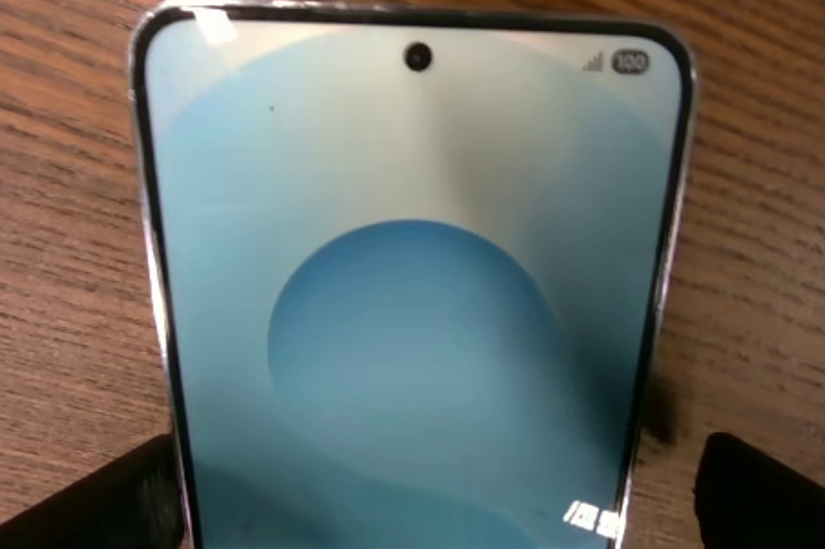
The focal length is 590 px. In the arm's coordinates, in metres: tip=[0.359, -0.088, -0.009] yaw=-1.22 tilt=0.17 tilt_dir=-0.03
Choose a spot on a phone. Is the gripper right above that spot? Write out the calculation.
Phone: at (415, 161)
Spot straight below the gripper: (444, 464)
Offset right in the image ≈ -0.005 m
Offset up in the image ≈ 0.050 m
Image right, in the arm's axes = (cos(yaw), sin(yaw)) = (cos(-1.22), sin(-1.22)) = (0.344, -0.939)
Image up, in the arm's axes = (-sin(yaw), cos(yaw)) = (0.939, 0.344)
Move = offset right × image right + offset up × image up = -0.005 × (0.344, -0.939) + 0.050 × (0.939, 0.344) = (0.045, 0.022) m
Goal = tip + move = (0.359, -0.088) + (0.045, 0.022) = (0.404, -0.066) m
Distance to move = √(0.045² + 0.022²) = 0.050 m
Lined up (within 0.02 m)? 0.050 ≥ 0.02, so no
